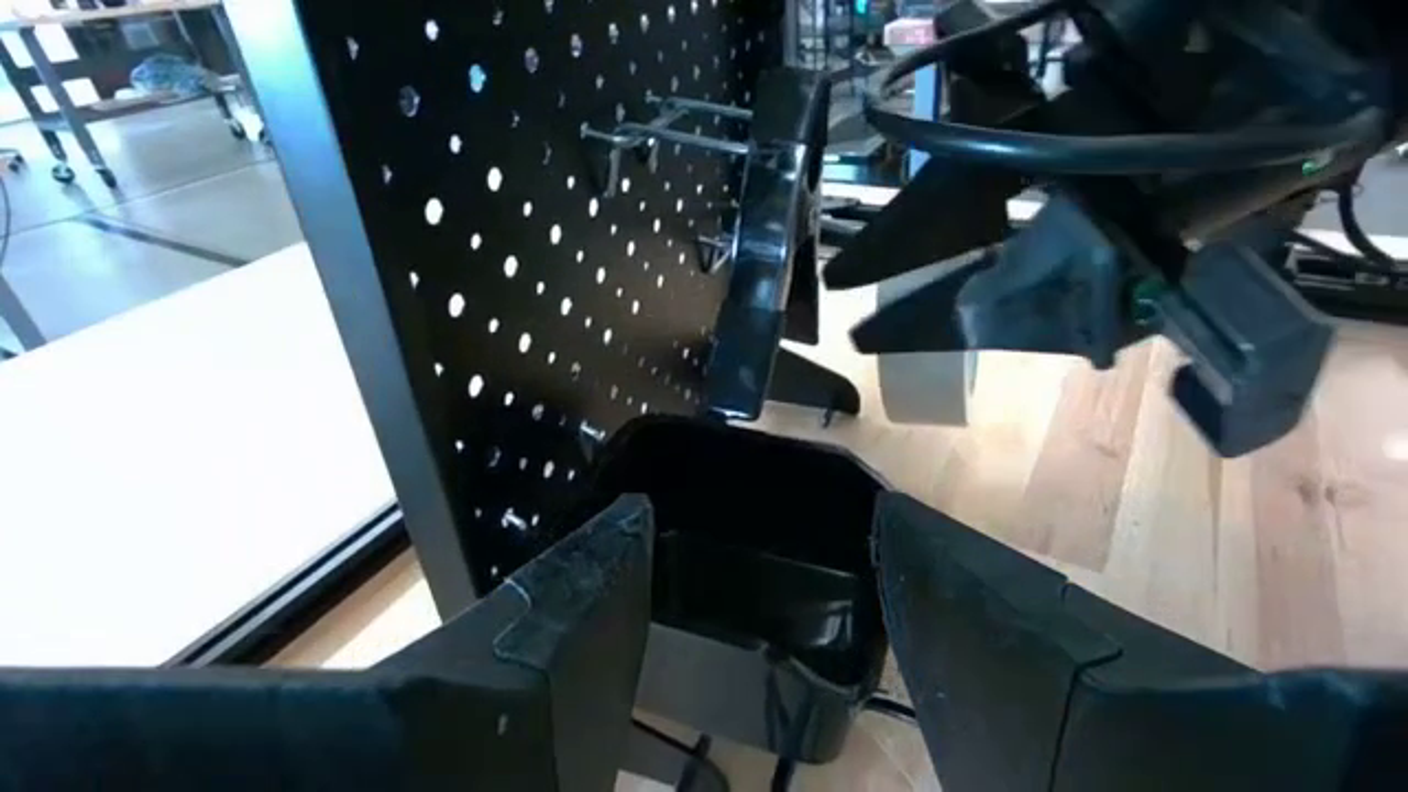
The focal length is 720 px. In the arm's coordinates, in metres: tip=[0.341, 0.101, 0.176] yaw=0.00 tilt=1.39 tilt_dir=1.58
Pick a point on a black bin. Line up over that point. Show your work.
Black bin: at (764, 672)
Where the gripper would land: below the image
Error right in the image ≈ -0.002 m
Error up in the image ≈ 0.039 m
Image right, in the arm's axes = (cos(yaw), sin(yaw)) = (cos(0.00), sin(0.00)) = (1.000, 0.000)
Image up, in the arm's axes = (-sin(yaw), cos(yaw)) = (0.000, 1.000)
Move = error right × image right + error up × image up = -0.002 × (1.000, 0.000) + 0.039 × (0.000, 1.000) = (-0.002, 0.039) m
Goal = tip + move = (0.341, 0.101) + (-0.002, 0.039) = (0.339, 0.140) m
Distance to move = √((-0.002)² + 0.039²) = 0.039 m
Lined up to begin with (within 0.02 m)? 0.039 ≥ 0.02, so no
